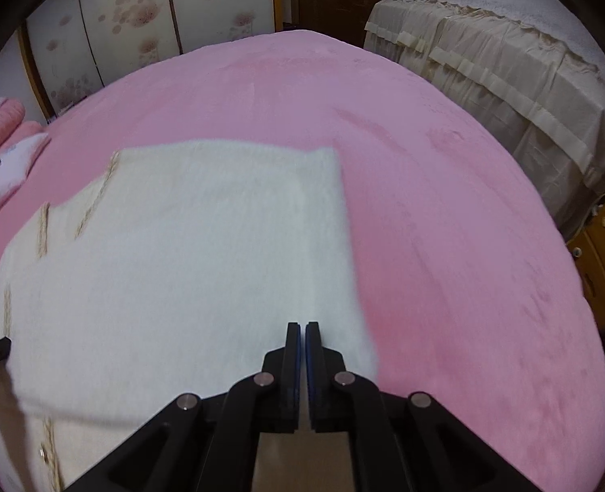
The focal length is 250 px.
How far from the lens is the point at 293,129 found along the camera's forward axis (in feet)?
0.73

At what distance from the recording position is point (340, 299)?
0.12m

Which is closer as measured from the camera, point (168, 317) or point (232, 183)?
point (168, 317)

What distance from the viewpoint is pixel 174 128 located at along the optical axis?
26.2cm

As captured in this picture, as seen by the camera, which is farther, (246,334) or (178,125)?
(178,125)

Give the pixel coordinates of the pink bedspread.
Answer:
(441, 229)

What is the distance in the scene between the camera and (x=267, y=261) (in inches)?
5.30

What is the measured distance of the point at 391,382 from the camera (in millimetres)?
101

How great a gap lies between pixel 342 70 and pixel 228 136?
0.893 ft

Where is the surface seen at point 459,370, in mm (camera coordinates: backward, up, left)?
(-101, -65, -86)

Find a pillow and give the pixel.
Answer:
(2, 169)

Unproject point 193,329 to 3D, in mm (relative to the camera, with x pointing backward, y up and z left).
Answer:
(-114, -42, 57)

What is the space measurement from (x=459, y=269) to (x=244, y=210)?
0.14m

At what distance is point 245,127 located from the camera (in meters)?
0.23

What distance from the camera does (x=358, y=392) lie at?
0.07 m

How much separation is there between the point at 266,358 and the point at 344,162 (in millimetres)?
155

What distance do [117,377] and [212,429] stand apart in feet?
0.29

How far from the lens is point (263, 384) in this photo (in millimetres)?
70
